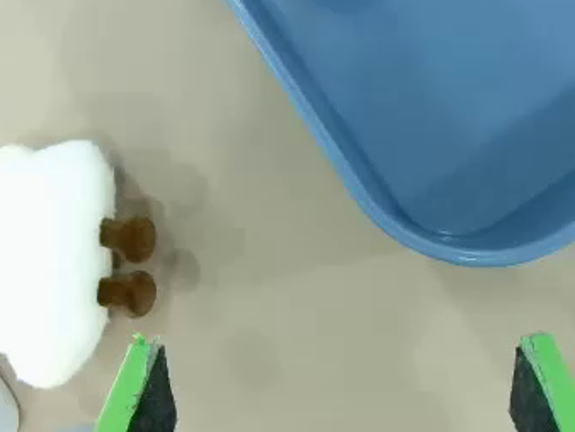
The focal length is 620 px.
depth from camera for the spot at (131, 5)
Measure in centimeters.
28 centimeters
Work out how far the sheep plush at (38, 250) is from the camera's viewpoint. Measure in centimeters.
23 centimeters
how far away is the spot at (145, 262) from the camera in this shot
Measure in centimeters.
26 centimeters
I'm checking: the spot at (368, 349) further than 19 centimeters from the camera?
yes
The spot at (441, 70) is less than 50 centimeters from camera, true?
yes
